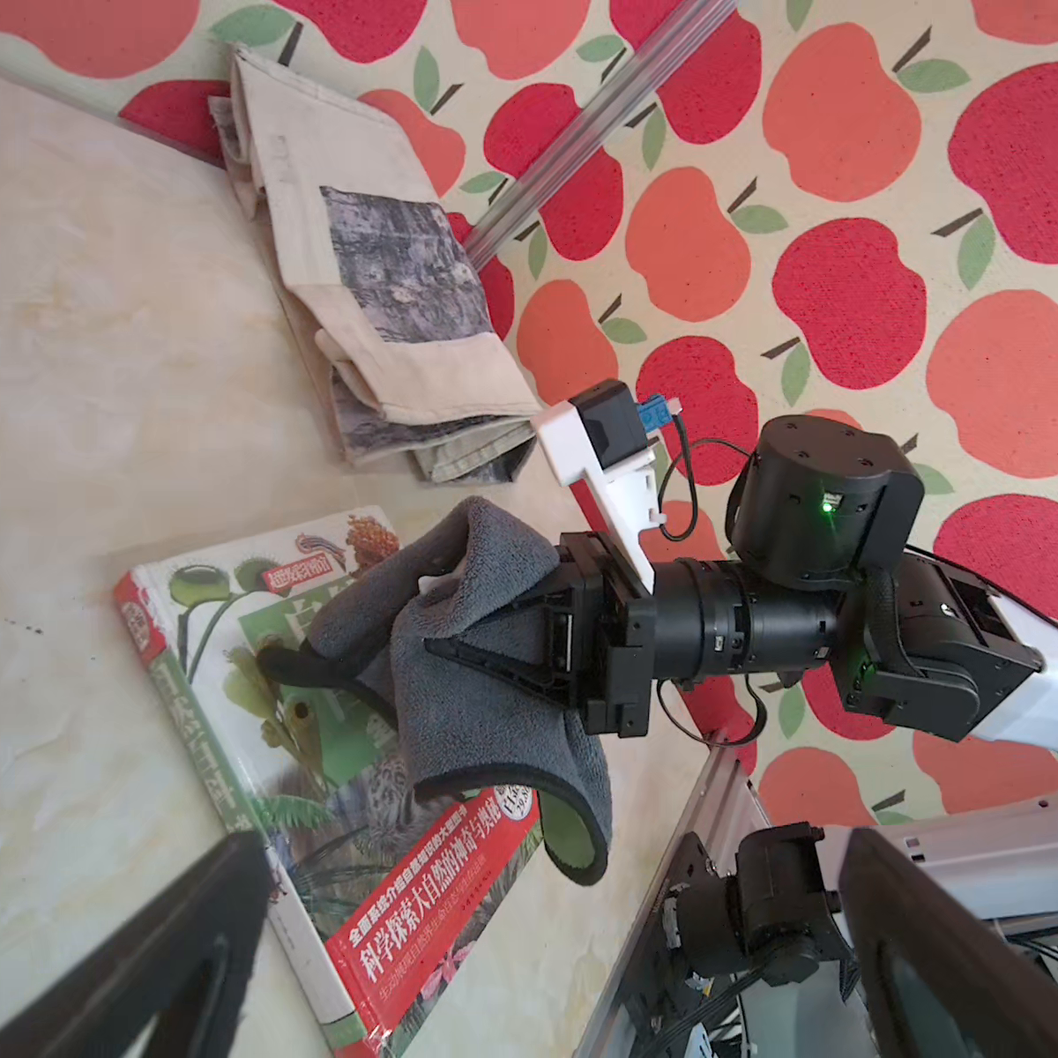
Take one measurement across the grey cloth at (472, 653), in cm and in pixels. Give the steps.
True size ~ 15.9 cm
Edge pixels: (400, 551), (608, 842)
Size in the image = sqrt((608 - 400)**2 + (842 - 551)**2) = 358 px
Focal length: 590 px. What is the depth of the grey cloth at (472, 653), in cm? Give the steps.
Distance from the camera = focal length * true size / size in the image = 590 * 15.9 / 358 = 26.2 cm
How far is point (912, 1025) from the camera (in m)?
0.080
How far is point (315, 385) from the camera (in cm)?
48.9
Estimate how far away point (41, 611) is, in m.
0.272
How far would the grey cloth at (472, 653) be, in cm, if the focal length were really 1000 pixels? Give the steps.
Distance from the camera = focal length * true size / size in the image = 1000 * 15.9 / 358 = 44.4 cm
